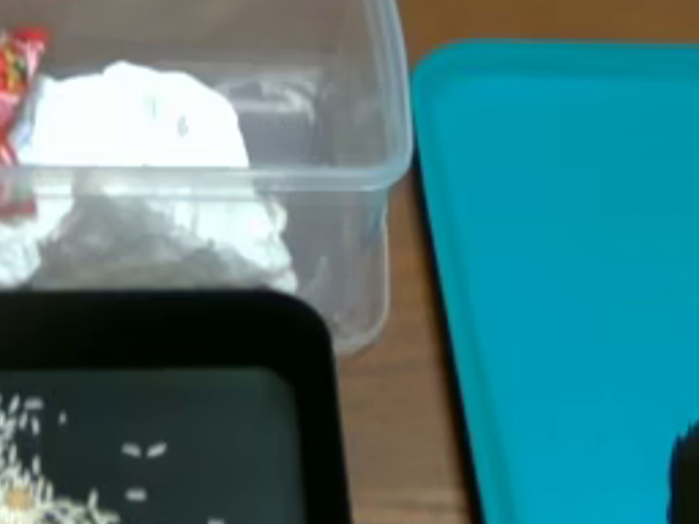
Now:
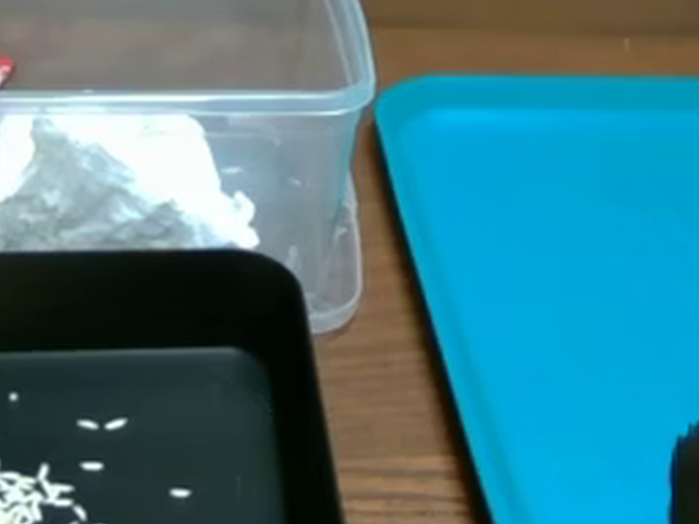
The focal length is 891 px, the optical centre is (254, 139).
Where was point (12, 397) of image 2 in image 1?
[61, 418]
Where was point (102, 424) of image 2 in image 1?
[144, 449]
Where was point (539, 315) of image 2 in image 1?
[556, 334]
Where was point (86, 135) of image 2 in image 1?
[125, 196]
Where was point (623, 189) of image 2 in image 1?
[653, 182]
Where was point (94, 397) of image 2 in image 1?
[136, 420]
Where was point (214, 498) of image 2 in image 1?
out of view
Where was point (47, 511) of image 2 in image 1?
out of view
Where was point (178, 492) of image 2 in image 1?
out of view
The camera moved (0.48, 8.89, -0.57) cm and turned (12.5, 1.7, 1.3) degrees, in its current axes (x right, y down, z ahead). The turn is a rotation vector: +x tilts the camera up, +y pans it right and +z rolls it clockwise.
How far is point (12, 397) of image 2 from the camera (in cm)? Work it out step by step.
Match in image 1: (61, 418)
Lens distortion: small
With the camera's turn undone = (61, 418) rotated by (-12.5, -1.7, -1.3) degrees = (21, 660)
Shift in y = 660 - 397 = 263 px
Pixels from centre = 660 - 139 = 521 px
Depth = (focal length * move down - pixels from centre * move ahead) / shift = (891 * 8.89 - 521 * (-0.57)) / 263 = (7920.99 - (-296.97)) / 263 = 8217.96 / 263 = 31.2 cm
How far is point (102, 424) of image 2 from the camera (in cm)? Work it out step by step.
Match in image 1: (144, 449)
Lens distortion: small
With the camera's turn undone = (144, 449) rotated by (-12.5, -1.7, -1.3) degrees = (114, 694)
Shift in y = 694 - 424 = 270 px
Pixels from centre = 694 - 139 = 555 px
Depth = (focal length * move down - pixels from centre * move ahead) / shift = (891 * 8.89 - 555 * (-0.57)) / 270 = (7920.99 - (-316.35)) / 270 = 8237.34 / 270 = 30.5 cm
